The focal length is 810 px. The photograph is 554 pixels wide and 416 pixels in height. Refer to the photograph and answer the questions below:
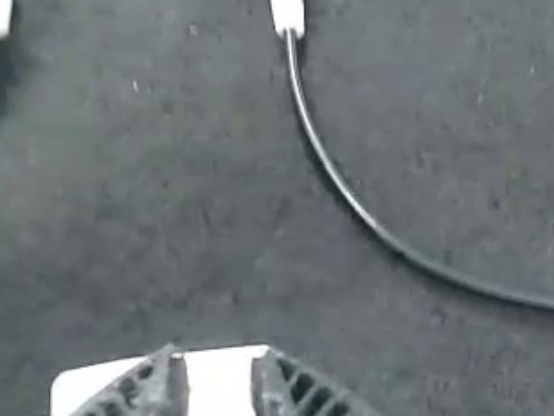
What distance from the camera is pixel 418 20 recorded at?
9.13 inches

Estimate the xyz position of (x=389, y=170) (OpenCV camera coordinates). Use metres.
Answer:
(0.029, -0.010, 0.212)

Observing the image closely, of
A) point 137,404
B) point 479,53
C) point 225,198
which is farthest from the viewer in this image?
point 479,53

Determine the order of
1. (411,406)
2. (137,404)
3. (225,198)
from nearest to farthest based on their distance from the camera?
(137,404)
(411,406)
(225,198)

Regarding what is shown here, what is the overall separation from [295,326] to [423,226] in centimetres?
4.2

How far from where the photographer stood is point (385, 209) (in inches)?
8.17

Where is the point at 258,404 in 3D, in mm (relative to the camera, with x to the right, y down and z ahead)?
(-3, 30, 122)

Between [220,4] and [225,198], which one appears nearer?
[225,198]

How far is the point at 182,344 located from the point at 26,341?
1.44 inches

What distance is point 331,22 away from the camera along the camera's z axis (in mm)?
231

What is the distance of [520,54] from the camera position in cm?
22.8

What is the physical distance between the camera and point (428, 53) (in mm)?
227

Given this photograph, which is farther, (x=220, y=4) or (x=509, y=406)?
(x=220, y=4)

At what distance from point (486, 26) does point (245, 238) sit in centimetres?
9.2

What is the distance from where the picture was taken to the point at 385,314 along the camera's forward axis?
0.642 feet

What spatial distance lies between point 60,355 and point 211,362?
2.87 inches

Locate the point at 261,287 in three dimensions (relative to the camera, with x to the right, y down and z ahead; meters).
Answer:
(-0.004, 0.019, 0.197)

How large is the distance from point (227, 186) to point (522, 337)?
82mm

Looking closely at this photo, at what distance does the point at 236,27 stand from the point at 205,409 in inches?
5.23

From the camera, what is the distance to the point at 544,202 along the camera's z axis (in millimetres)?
210

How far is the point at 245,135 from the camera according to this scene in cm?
21.5

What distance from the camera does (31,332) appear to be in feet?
0.627

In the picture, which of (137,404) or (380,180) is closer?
(137,404)
